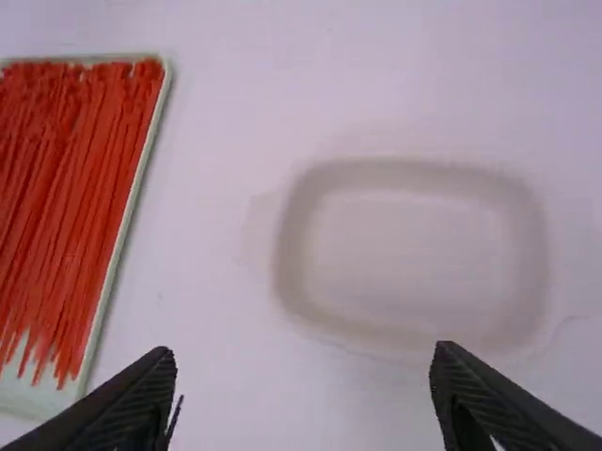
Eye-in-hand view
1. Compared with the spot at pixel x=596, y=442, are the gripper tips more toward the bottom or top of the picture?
top
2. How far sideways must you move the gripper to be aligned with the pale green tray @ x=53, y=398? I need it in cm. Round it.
22 centimeters left
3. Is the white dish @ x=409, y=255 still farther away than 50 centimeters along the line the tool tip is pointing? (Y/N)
N
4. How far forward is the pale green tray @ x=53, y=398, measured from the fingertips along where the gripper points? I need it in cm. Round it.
15 centimeters
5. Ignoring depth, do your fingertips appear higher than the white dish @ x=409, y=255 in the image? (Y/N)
N
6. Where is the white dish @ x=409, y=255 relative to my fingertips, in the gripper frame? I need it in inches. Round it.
3 inches right, then 3 inches down, then 7 inches forward
